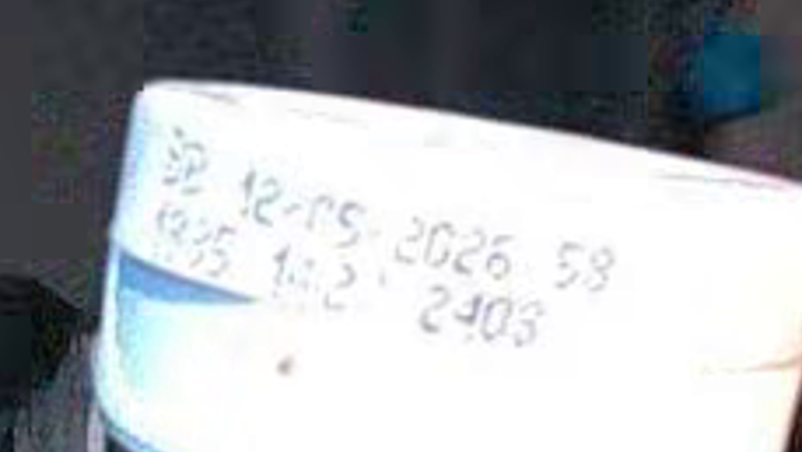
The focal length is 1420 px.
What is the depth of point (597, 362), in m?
0.064
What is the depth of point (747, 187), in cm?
6.6
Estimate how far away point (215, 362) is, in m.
0.068
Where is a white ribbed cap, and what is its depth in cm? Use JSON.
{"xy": [415, 331], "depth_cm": 6.4}
